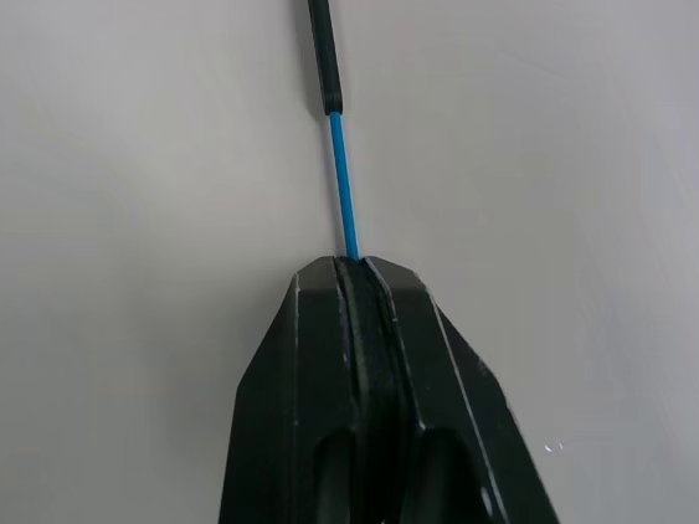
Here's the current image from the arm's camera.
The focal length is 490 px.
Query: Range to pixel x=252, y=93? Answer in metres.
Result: It's about 0.096m away.
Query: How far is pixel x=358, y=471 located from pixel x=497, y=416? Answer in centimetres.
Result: I'd say 1.8cm.
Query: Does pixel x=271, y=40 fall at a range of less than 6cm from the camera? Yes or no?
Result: No.
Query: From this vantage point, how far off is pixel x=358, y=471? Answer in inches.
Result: It's 2.4in away.
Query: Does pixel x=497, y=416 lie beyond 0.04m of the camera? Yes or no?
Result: Yes.
